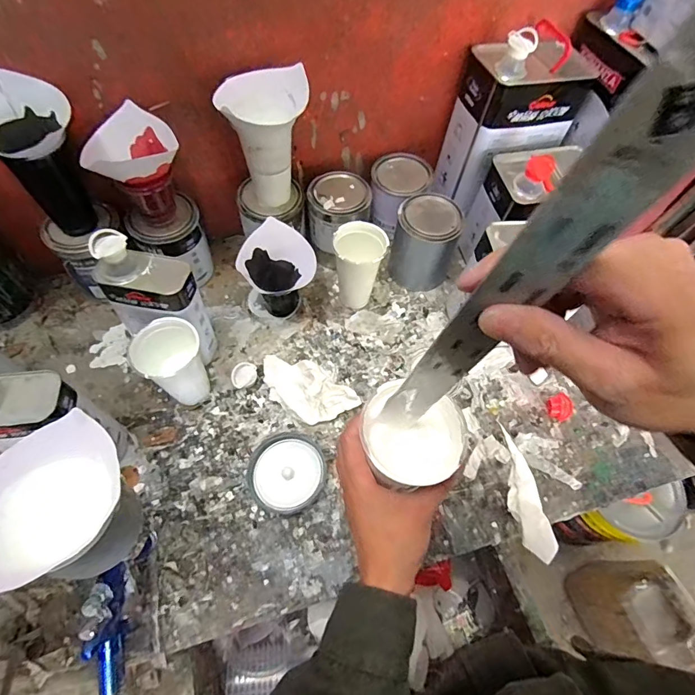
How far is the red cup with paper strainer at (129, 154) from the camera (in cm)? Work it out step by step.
Opposite edges: (85, 142), (174, 215)
True span: about 16.4 cm
Apparent span = sqrt((174 - 85)^2 + (215 - 142)^2) = 115 px
Focal length: about 420 px
Distance = focal length * true span / apparent span = 420 * 16.4 / 115 = 59.9 cm
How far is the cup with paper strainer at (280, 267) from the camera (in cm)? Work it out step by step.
Opposite edges: (242, 244), (300, 302)
True span: about 13.4 cm
Apparent span = sqrt((300 - 242)^2 + (302 - 244)^2) = 82 px
Distance = focal length * true span / apparent span = 420 * 13.4 / 82 = 68.6 cm
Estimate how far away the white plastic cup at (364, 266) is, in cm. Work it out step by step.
Opposite edges: (376, 225), (345, 306)
True span: about 14.2 cm
Apparent span = sqrt((376 - 345)^2 + (306 - 225)^2) = 87 px
Distance = focal length * true span / apparent span = 420 * 14.2 / 87 = 68.6 cm
